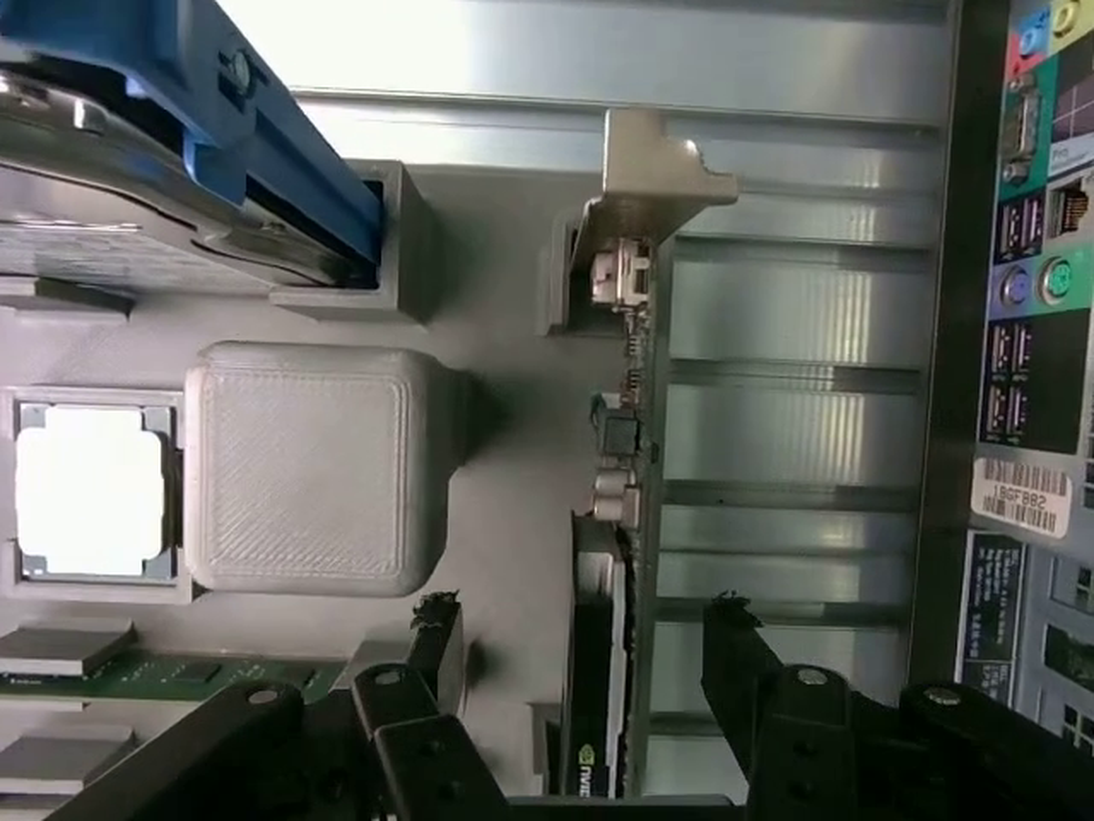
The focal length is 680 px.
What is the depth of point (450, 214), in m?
0.212
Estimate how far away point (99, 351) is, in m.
0.210
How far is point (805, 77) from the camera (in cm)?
21.3
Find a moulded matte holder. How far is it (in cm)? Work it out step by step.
Location: (325, 452)
Edge pixels: (318, 594), (327, 347)
Size in pixels = √((327 - 318)² + (594 - 347)²) = 247 px
Physical size ≈ 2.8 cm
Depth = focal length · physical size / size in pixels = 680 · 2.8 / 247 = 7.7 cm
